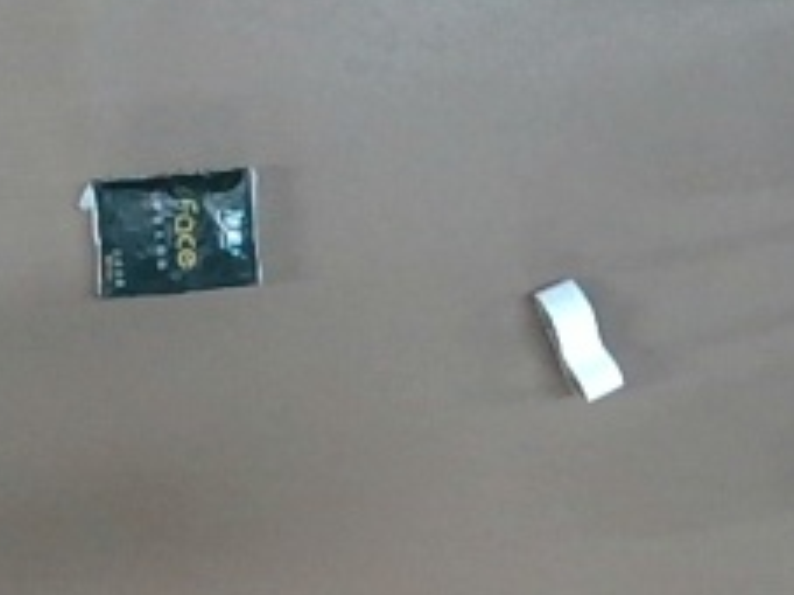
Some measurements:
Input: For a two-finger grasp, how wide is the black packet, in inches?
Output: Roughly 2.1 inches.
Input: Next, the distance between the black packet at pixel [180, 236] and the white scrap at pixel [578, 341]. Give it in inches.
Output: Roughly 7.4 inches.
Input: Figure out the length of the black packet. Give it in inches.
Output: Roughly 2.9 inches.
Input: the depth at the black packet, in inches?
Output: Roughly 24.7 inches.
